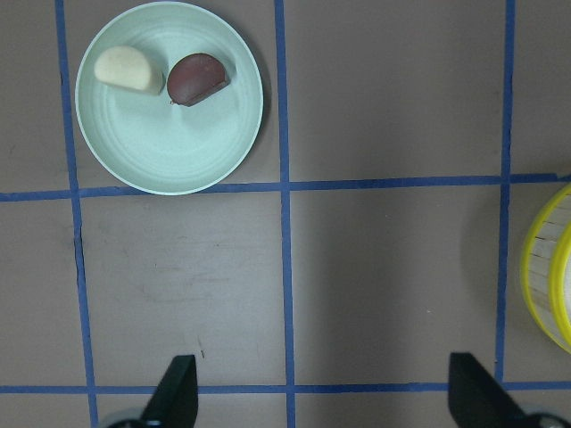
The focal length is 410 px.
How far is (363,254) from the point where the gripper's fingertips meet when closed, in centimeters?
31.6

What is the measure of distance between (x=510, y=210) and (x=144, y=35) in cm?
44.4

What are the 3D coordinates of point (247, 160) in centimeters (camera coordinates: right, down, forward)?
(-4.7, -5.9, 46.2)

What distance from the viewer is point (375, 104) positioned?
450 millimetres

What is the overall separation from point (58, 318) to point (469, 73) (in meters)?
0.547

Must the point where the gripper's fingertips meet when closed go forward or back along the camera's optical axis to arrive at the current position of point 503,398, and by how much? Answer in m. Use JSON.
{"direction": "back", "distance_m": 0.046}

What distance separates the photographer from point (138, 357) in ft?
1.619

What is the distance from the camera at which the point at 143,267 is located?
481mm

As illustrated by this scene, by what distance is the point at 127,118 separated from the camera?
18.10 inches

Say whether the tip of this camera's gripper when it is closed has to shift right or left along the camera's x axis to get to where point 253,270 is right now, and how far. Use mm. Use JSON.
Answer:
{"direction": "left", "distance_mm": 53}

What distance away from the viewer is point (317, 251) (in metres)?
0.470

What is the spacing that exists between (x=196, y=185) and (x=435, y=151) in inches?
10.39

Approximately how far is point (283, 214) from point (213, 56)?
0.618 ft

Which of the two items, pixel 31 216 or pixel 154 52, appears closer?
pixel 154 52

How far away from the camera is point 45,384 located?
50.3 centimetres

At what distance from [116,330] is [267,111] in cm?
31.3

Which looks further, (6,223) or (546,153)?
(6,223)

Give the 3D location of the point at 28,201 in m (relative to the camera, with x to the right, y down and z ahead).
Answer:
(-0.303, -0.013, 0.479)

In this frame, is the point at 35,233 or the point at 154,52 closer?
the point at 154,52

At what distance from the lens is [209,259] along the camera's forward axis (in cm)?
47.7

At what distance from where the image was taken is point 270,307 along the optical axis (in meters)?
0.479

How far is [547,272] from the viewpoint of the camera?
1.370 ft

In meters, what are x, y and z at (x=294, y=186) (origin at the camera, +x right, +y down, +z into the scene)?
(0.006, -0.030, 0.463)

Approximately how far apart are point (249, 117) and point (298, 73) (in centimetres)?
7.2

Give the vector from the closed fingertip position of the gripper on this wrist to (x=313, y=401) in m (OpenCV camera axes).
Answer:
(0.017, 0.165, 0.329)
